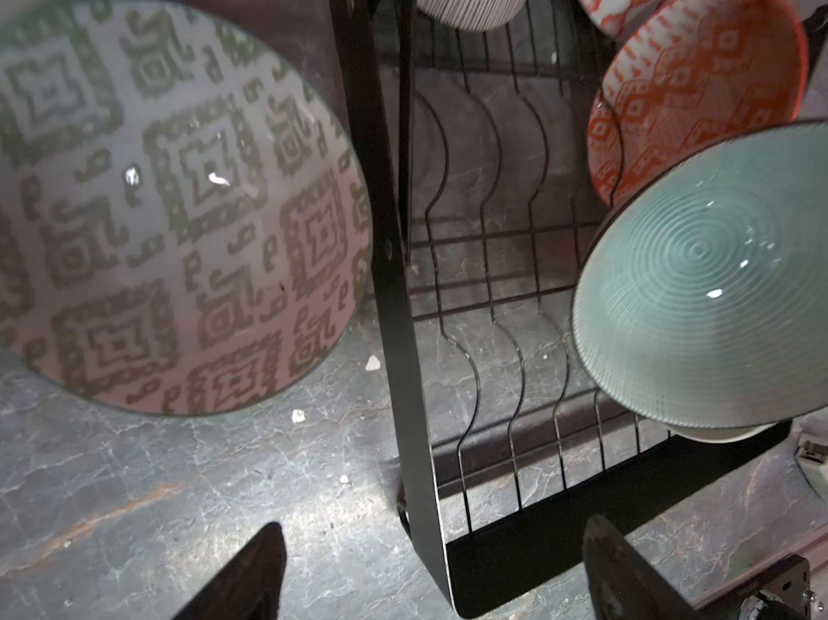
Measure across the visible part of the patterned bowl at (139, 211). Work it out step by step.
Actual size ≈ 11.5 cm
Opposite edges: (46, 377), (249, 34)
Size in the image = √((249 - 46)² + (377 - 34)²) = 399 px
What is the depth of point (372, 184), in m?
0.164
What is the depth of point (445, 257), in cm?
23.6
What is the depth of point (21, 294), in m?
0.114
